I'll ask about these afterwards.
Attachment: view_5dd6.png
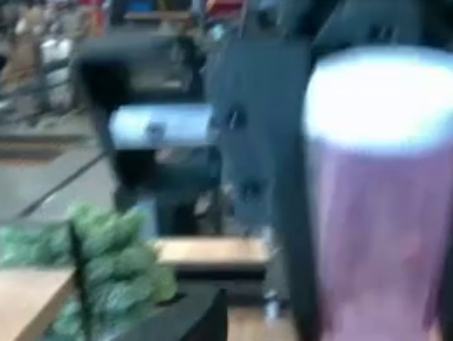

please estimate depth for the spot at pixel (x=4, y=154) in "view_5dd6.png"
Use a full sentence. The spot at pixel (x=4, y=154) in "view_5dd6.png" lies at roughly 4.74 m from the camera.
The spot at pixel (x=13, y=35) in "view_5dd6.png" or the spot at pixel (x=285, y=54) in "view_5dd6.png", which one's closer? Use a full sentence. Comparing the spot at pixel (x=285, y=54) in "view_5dd6.png" with the spot at pixel (x=13, y=35) in "view_5dd6.png", the nearer to the camera is the spot at pixel (x=285, y=54) in "view_5dd6.png".
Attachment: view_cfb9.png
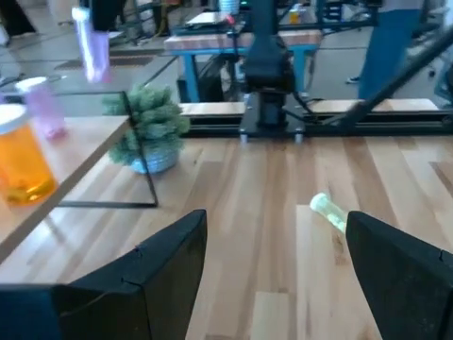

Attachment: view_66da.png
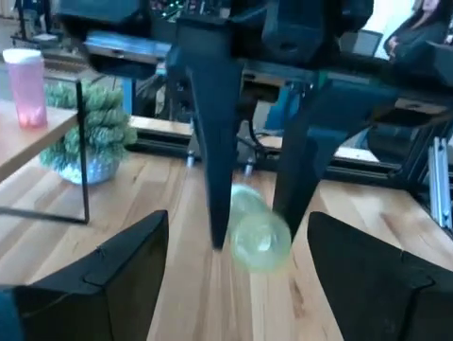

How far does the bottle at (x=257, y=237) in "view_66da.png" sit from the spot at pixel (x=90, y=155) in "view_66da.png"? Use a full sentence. The vector from the spot at pixel (x=90, y=155) in "view_66da.png" to the bottle at (x=257, y=237) in "view_66da.png" has a length of 0.34 m.
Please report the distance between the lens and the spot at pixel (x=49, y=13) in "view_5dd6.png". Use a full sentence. The z-distance from the camera to the spot at pixel (x=49, y=13) in "view_5dd6.png" is 5.65 m.
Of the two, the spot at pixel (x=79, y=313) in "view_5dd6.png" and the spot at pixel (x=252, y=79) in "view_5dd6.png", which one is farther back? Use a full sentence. When the spot at pixel (x=79, y=313) in "view_5dd6.png" and the spot at pixel (x=252, y=79) in "view_5dd6.png" are compared by camera distance, the farther is the spot at pixel (x=79, y=313) in "view_5dd6.png".
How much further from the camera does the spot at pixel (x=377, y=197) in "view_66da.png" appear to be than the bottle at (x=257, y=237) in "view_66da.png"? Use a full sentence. Depth-wise, the spot at pixel (x=377, y=197) in "view_66da.png" exceeds the bottle at (x=257, y=237) in "view_66da.png" by 0.43 m.
